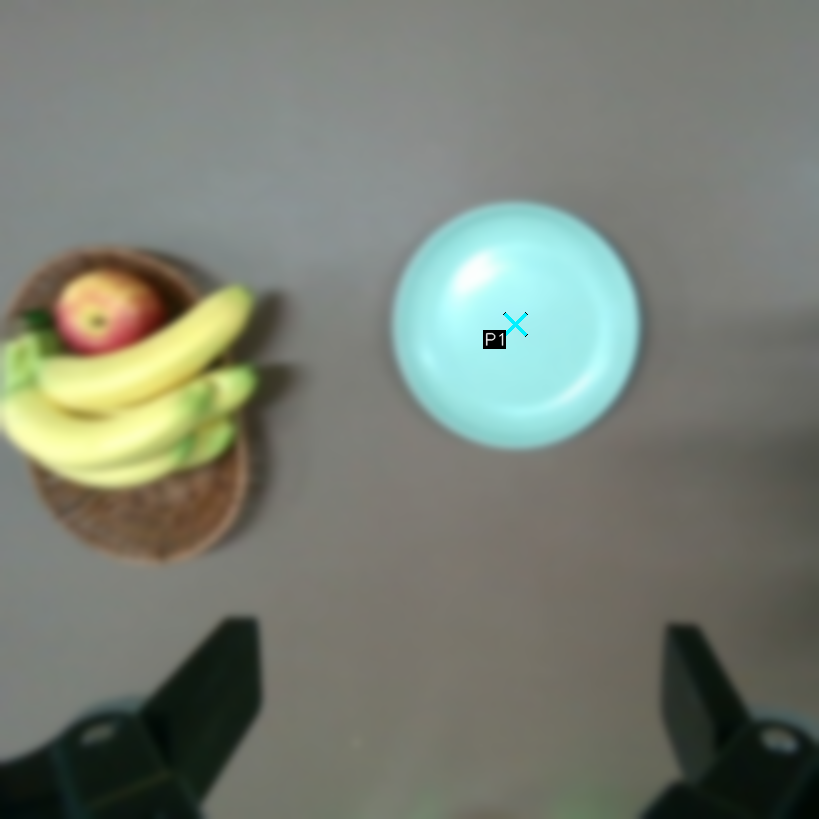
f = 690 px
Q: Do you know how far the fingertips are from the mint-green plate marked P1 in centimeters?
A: 43 centimeters
